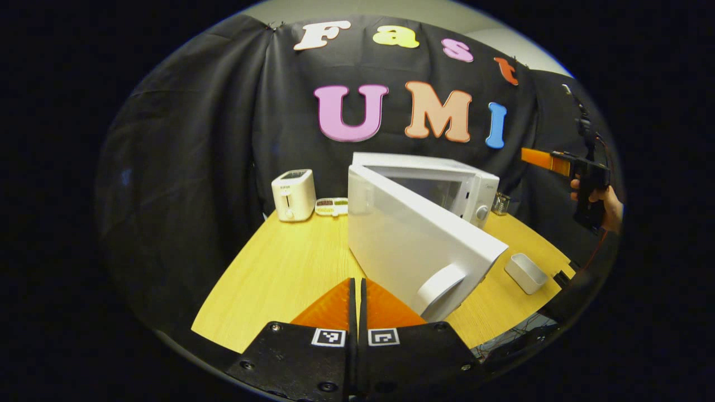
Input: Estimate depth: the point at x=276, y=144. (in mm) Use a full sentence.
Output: The distance from the camera to the point at x=276, y=144 is 686 mm.
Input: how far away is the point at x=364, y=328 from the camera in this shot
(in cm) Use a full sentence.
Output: From the viewpoint of this photo, the point at x=364, y=328 is 7 cm away.
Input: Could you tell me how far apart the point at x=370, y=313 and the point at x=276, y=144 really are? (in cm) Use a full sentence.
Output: The estimated distance from the point at x=276, y=144 to the point at x=370, y=313 is 80 cm.
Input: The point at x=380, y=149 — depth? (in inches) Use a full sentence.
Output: From the viewpoint of this photo, the point at x=380, y=149 is 28 in away.
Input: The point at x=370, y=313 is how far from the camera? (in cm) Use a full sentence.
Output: Measured from the camera, the point at x=370, y=313 is 9 cm away.
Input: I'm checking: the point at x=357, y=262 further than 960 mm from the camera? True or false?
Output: false
